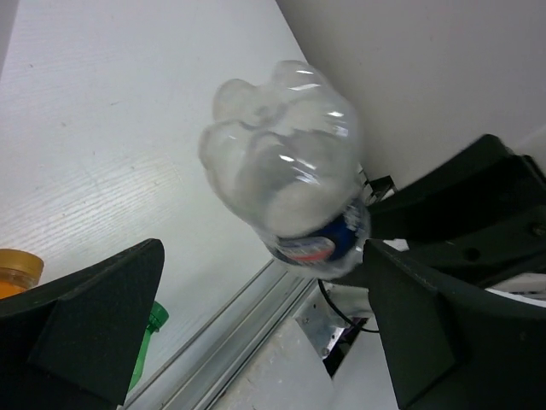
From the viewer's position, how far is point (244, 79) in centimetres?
52.6

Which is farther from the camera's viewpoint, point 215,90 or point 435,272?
point 215,90

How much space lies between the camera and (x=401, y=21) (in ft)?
1.85

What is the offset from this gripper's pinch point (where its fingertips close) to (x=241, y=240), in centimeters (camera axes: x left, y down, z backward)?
(4.1, 2.5, -30.5)

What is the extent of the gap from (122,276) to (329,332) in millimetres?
445

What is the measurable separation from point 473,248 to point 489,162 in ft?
0.18

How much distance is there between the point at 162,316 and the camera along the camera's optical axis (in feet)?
1.07

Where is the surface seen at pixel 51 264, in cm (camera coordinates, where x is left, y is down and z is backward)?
(20.8, 5.1, -30.6)

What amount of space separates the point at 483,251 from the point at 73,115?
15.24 inches

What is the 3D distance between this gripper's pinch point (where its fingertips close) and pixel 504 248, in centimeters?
13.0

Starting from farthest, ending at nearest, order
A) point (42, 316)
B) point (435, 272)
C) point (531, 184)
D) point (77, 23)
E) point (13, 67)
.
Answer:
point (77, 23), point (13, 67), point (531, 184), point (435, 272), point (42, 316)

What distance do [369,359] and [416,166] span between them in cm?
39.1

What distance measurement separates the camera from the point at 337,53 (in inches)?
25.74

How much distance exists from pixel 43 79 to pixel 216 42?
255mm

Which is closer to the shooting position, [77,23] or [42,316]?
[42,316]

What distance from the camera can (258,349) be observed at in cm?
43.6

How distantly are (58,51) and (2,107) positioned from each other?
0.09 m

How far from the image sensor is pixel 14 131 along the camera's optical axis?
0.31 meters

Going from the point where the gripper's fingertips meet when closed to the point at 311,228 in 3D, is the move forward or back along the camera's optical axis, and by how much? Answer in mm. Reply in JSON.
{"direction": "forward", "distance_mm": 19}

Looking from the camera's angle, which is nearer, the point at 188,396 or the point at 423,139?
the point at 188,396

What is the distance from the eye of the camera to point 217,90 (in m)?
0.48

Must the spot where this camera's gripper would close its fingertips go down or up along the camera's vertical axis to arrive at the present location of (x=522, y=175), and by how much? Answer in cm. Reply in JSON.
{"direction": "up", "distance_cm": 3.7}

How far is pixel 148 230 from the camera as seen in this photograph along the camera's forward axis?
0.37 m

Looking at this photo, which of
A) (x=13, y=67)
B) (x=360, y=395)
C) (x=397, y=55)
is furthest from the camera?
(x=397, y=55)

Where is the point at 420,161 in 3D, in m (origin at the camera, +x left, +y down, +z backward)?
(-0.297, -0.098, -0.681)

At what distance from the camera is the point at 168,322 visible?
14.41 inches

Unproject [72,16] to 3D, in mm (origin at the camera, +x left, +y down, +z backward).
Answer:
(228, -217, -371)
